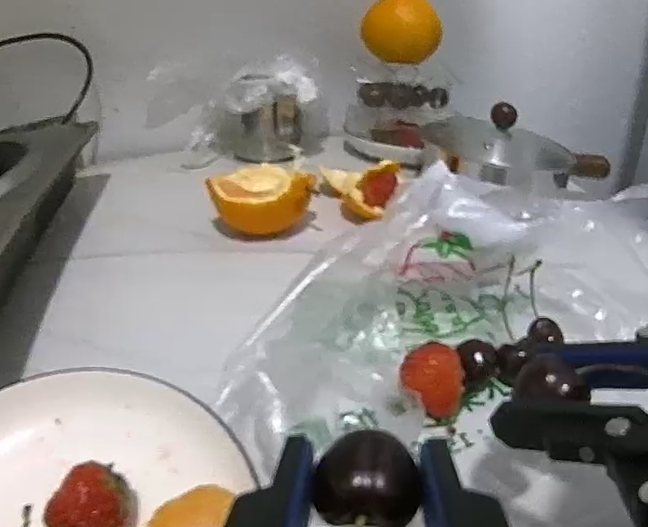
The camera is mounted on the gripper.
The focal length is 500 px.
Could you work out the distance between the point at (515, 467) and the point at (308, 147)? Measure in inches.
20.3
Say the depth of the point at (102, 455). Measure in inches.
8.5
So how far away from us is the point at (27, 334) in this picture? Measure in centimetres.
31.0
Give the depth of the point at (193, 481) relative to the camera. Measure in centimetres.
20.3
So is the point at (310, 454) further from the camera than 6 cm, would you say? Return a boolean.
True
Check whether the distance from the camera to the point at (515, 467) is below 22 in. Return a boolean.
True
